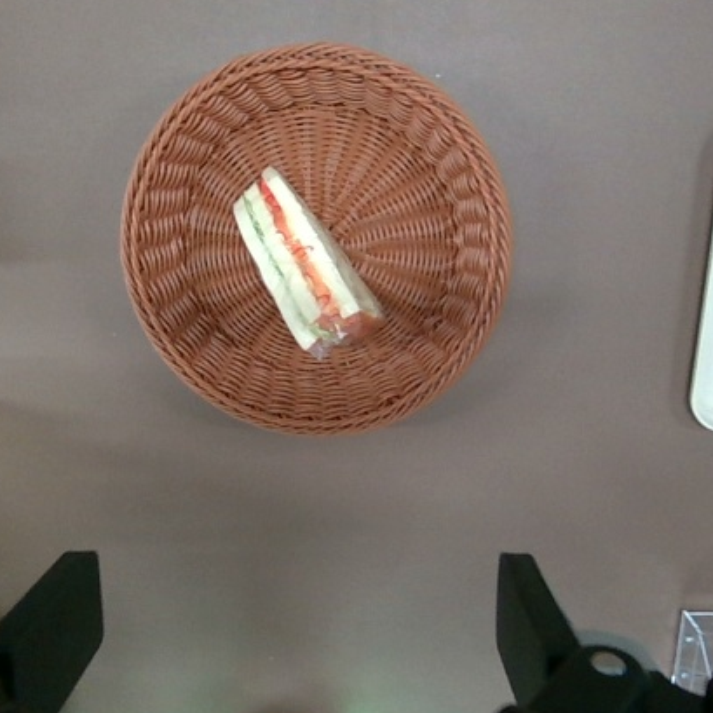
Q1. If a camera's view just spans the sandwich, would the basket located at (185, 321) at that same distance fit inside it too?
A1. no

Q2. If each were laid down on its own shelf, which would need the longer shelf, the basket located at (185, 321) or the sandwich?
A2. the basket

